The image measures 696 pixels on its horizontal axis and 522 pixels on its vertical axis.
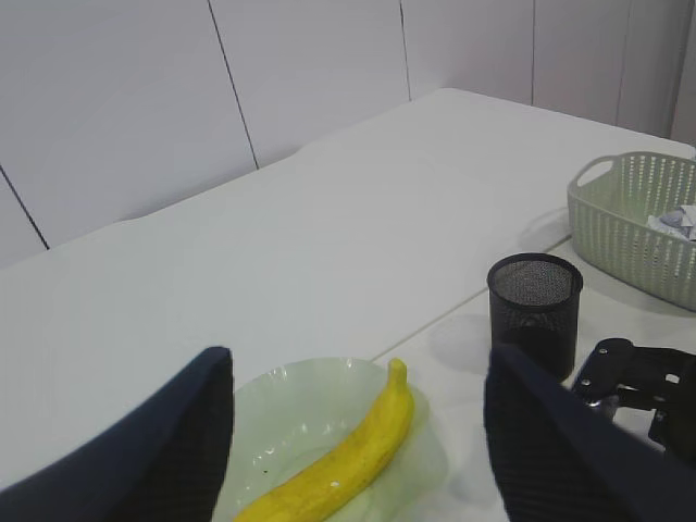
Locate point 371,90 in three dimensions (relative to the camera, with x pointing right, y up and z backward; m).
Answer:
(0.048, 0.327, -1.151)

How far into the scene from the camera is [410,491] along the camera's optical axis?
441mm

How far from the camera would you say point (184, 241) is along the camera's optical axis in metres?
0.86

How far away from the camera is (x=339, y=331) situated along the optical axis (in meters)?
0.64

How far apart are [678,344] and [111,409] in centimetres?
59.8

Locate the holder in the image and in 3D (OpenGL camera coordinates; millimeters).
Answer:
(532, 309), at (161, -59, -474)

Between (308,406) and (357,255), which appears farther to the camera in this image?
(357,255)

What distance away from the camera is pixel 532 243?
0.72 metres

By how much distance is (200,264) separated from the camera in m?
0.80

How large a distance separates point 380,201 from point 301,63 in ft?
1.16

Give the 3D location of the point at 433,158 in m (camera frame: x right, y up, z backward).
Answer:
(0.153, 0.154, -0.973)

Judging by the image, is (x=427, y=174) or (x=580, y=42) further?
(x=580, y=42)

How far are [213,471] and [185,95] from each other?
0.92 m

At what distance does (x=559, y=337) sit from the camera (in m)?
0.49

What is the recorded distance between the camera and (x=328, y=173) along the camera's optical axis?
3.239 ft

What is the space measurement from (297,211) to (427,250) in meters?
0.25

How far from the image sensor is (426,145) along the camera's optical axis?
102.3 cm

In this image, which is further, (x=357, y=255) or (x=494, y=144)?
(x=494, y=144)
